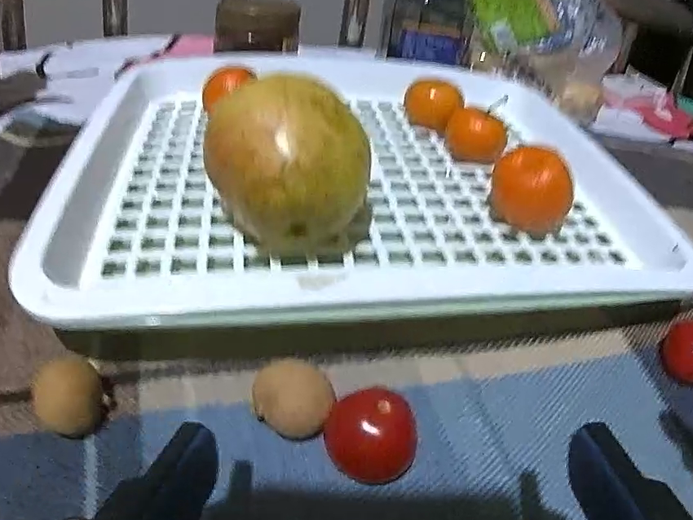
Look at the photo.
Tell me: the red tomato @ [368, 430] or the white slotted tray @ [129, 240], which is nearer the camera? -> red tomato
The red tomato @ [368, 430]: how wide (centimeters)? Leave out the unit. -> 2.8
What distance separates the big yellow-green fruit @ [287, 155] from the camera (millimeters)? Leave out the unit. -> 171
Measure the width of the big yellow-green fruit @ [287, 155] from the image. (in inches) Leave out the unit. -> 2.4
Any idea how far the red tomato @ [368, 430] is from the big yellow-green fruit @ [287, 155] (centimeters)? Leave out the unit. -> 9.8
